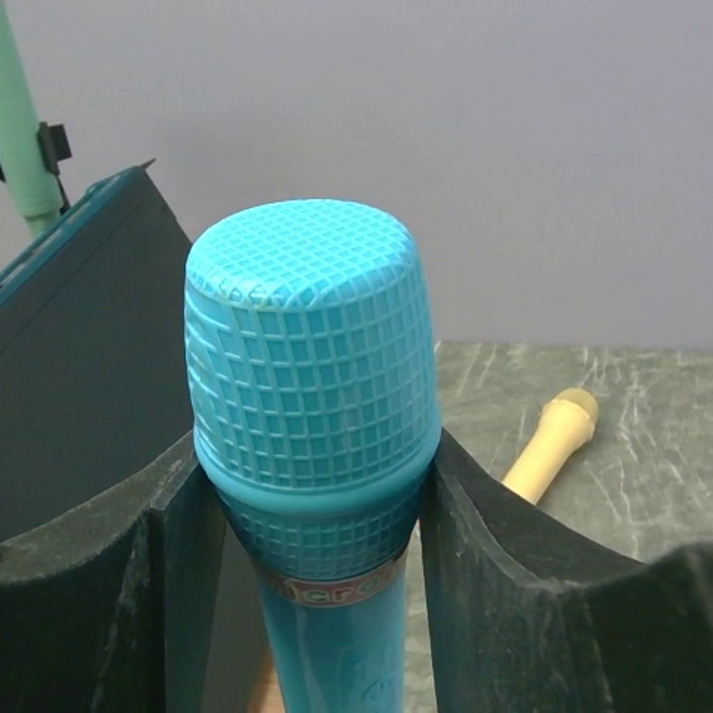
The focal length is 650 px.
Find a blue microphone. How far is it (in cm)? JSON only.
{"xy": [308, 330], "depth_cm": 8.9}
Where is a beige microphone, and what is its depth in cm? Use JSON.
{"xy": [571, 412], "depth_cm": 58.3}
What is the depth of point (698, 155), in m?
0.568
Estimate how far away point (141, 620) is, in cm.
8.3
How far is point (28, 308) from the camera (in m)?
0.333
